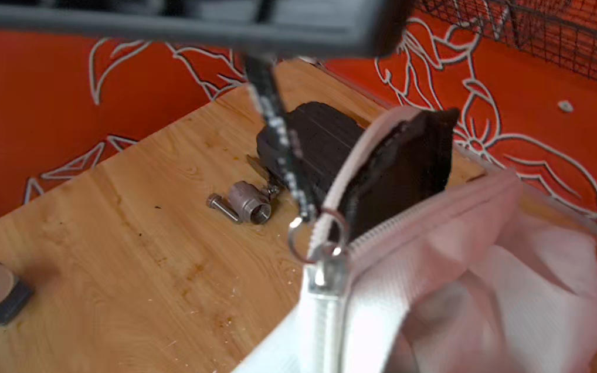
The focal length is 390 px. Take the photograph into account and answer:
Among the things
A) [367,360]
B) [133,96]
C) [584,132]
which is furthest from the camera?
[133,96]

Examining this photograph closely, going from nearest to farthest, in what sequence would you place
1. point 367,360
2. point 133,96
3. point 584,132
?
point 367,360 < point 584,132 < point 133,96

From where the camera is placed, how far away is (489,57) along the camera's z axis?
529 millimetres

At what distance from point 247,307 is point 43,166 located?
481 mm

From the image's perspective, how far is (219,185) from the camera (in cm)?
69.2

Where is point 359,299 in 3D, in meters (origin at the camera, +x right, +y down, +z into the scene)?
(0.014, 0.024, 0.089)

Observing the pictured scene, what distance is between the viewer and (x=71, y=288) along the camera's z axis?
616 millimetres

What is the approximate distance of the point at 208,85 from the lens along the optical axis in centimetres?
90.0

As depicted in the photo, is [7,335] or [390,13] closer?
[390,13]

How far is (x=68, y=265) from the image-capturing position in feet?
2.112

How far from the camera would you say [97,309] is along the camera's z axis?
0.583 metres

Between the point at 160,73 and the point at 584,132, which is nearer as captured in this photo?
the point at 584,132

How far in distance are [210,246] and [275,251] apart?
99 millimetres

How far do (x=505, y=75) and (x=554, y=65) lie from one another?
0.076 m

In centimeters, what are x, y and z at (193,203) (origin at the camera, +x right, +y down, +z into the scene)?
(-15.9, 2.5, 67.6)

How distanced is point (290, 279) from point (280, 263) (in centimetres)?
3.1

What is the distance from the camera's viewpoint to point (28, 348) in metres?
0.567

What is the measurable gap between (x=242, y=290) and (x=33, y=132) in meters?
0.462

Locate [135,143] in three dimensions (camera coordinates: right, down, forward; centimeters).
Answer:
(-31.0, -7.9, 86.8)

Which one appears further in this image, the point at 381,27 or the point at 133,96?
the point at 133,96

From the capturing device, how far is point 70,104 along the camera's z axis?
77.1cm

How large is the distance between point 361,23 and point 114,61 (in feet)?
2.668

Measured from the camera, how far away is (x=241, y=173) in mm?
701
